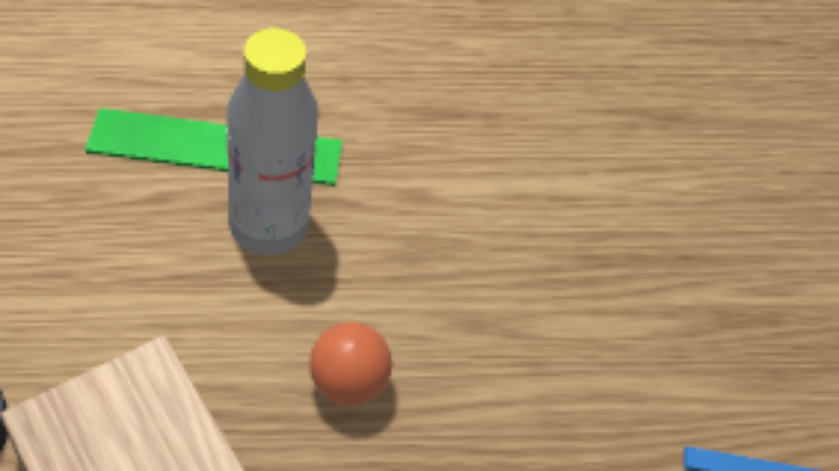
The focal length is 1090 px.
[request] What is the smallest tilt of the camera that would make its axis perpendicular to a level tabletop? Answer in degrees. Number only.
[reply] 36
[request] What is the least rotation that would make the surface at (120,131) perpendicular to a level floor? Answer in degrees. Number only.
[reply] 90
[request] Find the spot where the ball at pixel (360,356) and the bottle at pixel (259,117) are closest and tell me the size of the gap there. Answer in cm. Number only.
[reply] 6.8
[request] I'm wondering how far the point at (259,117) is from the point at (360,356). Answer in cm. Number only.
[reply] 12.9
